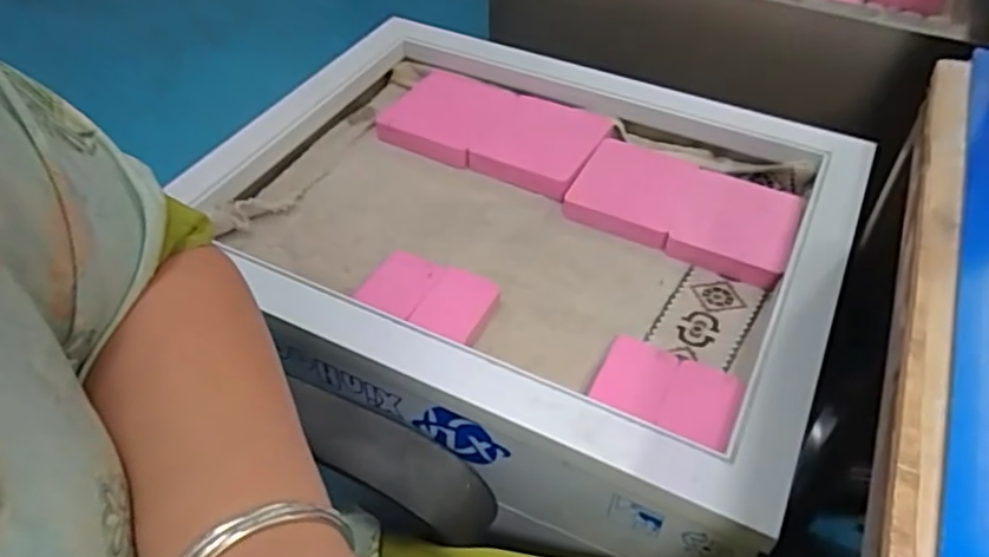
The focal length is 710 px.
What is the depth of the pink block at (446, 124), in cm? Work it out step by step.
Edge pixels: (377, 132), (516, 94)
True size ≈ 14.4 cm
Size in the image = √((516 − 377)² + (132 − 94)²) = 144 px
Distance from the camera = focal length × true size ÷ size in the image = 710 × 14.4 ÷ 144 = 71.0 cm
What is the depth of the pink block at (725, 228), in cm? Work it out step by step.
Edge pixels: (676, 210), (793, 244)
True size ≈ 10.3 cm
Size in the image = √((793 − 676)² + (244 − 210)²) = 122 px
Distance from the camera = focal length × true size ÷ size in the image = 710 × 10.3 ÷ 122 = 59.9 cm
